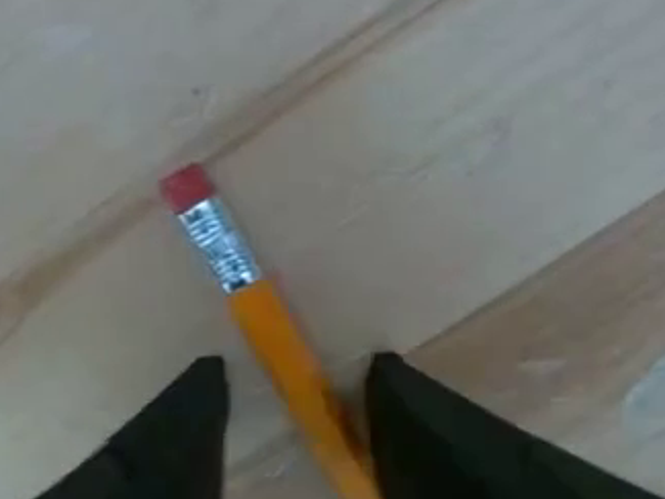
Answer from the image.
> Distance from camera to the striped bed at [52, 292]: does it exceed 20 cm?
not found
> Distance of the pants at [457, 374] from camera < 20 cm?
no pants in this image
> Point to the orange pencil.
[264, 326]
